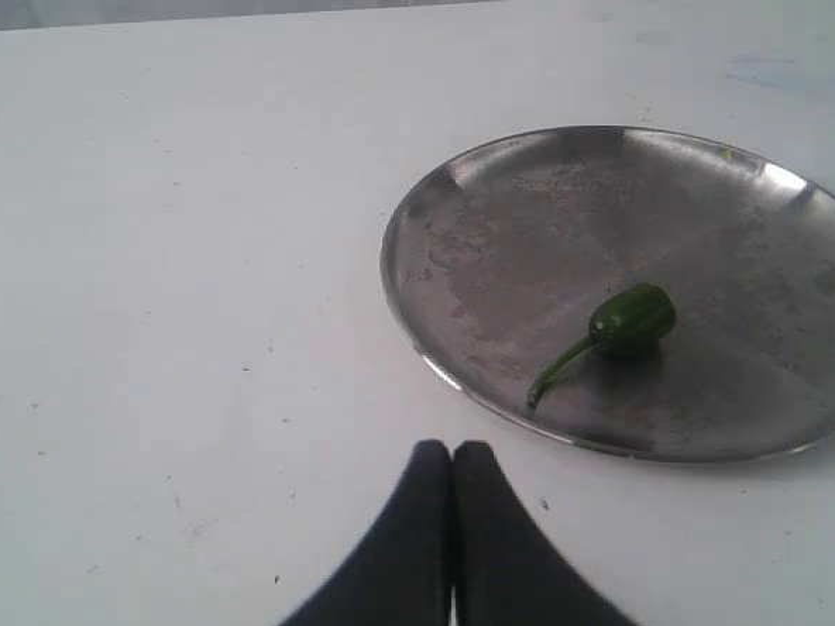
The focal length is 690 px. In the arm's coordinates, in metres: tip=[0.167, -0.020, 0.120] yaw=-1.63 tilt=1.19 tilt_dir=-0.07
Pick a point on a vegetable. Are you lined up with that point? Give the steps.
Vegetable: at (635, 315)
Spot straight below the gripper: below the image
Error right in the image ≈ 0.087 m
Error up in the image ≈ 0.158 m
Image right, in the arm's axes = (cos(yaw), sin(yaw)) = (cos(-1.63), sin(-1.63)) = (-0.059, -0.998)
Image up, in the arm's axes = (-sin(yaw), cos(yaw)) = (0.998, -0.059)
Move = error right × image right + error up × image up = 0.087 × (-0.059, -0.998) + 0.158 × (0.998, -0.059) = (0.153, -0.096) m
Goal = tip + move = (0.167, -0.020) + (0.153, -0.096) = (0.320, -0.116) m
Length of the move = √(0.153² + (-0.096)²) = 0.181 m
Lined up (within 0.02 m)? 0.181 ≥ 0.02, so no
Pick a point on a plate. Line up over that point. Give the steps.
Plate: at (727, 227)
Spot straight below the gripper: below the image
Error right in the image ≈ 0.160 m
Error up in the image ≈ 0.249 m
Image right, in the arm's axes = (cos(yaw), sin(yaw)) = (cos(-1.63), sin(-1.63)) = (-0.059, -0.998)
Image up, in the arm's axes = (-sin(yaw), cos(yaw)) = (0.998, -0.059)
Move = error right × image right + error up × image up = 0.160 × (-0.059, -0.998) + 0.249 × (0.998, -0.059) = (0.239, -0.174) m
Goal = tip + move = (0.167, -0.020) + (0.239, -0.174) = (0.406, -0.194) m
Length of the move = √(0.239² + (-0.174)²) = 0.296 m
Lined up before moving (within 0.02 m)? 0.296 ≥ 0.02, so no
